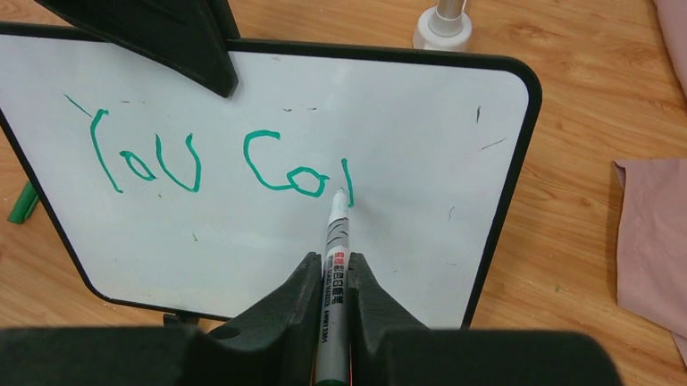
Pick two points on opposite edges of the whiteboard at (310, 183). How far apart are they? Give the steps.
Physical span ≈ 29.2 cm
Edges: (24, 165), (510, 196)
Apparent span = sqrt((510 - 24)^2 + (196 - 165)^2) = 487 px
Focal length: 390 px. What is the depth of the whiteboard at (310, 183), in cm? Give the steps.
Distance = focal length * physical span / apparent span = 390 * 29.2 / 487 = 23.4 cm
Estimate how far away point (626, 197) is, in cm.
33.2
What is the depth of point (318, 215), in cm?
22.9
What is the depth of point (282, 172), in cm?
21.5
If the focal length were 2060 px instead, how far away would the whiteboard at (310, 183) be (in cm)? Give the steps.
Distance = focal length * physical span / apparent span = 2060 * 29.2 / 487 = 123.5 cm
